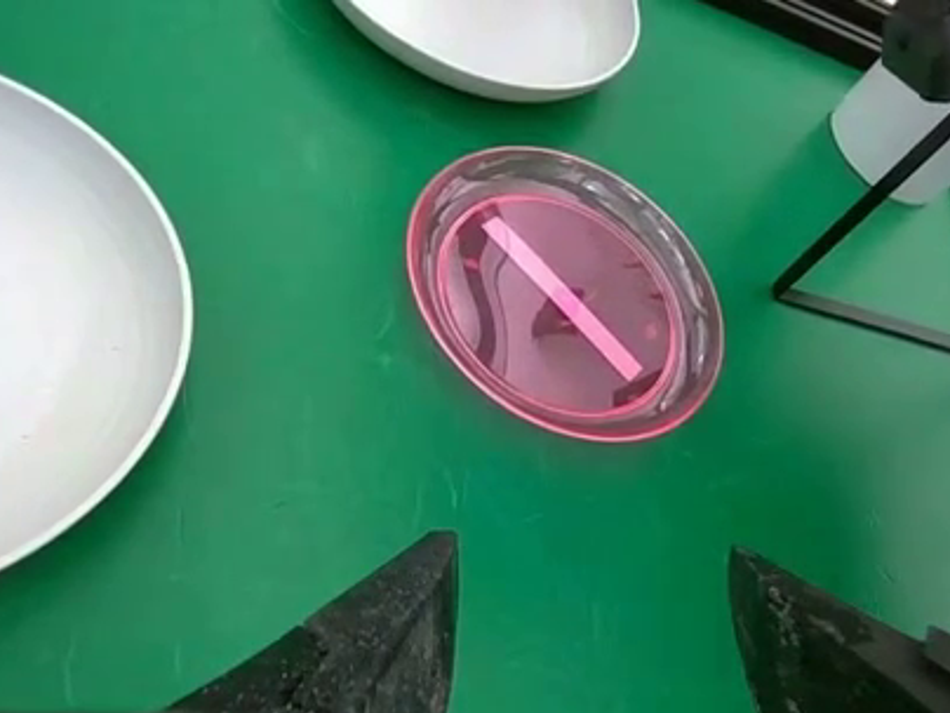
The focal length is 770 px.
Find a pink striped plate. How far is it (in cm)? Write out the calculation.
Position in the image: (565, 292)
Edges: (444, 172), (688, 417)
Apparent size = √((688 - 444)² + (417 - 172)²) = 346 px
Physical size ≈ 15.4 cm
Depth = focal length · physical size / apparent size = 770 · 15.4 / 346 = 34.3 cm
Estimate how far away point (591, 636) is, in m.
0.285
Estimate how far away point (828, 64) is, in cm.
53.5
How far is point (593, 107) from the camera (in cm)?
41.8
